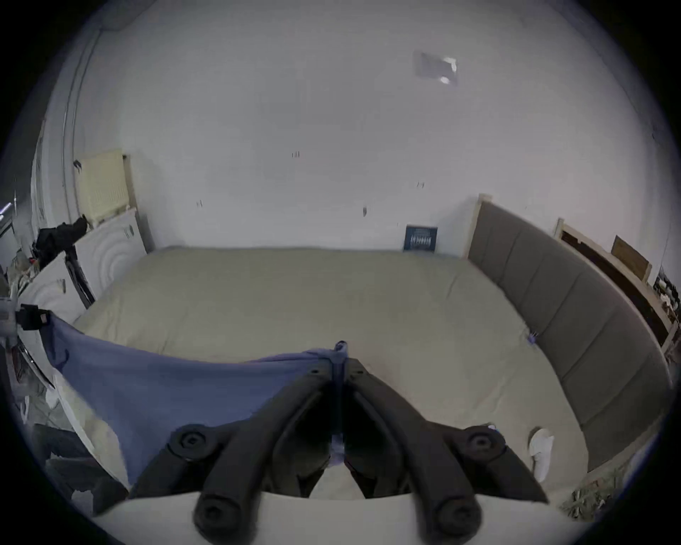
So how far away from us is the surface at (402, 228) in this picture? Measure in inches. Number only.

39.7

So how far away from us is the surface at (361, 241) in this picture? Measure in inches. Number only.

41.7

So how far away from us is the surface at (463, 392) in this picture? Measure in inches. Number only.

14.0

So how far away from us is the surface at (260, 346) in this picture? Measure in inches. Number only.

19.1

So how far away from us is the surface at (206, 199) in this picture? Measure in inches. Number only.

37.9

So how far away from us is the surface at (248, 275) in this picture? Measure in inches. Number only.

31.2

